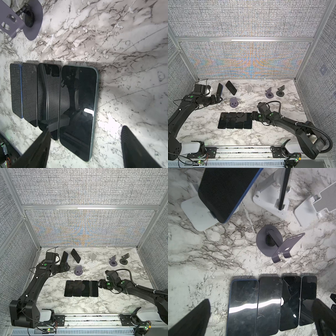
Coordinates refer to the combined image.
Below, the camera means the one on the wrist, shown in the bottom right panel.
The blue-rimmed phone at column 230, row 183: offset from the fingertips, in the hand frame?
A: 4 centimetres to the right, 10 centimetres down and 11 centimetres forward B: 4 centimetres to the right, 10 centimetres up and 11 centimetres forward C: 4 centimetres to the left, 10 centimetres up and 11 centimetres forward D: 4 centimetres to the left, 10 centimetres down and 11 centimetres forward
C
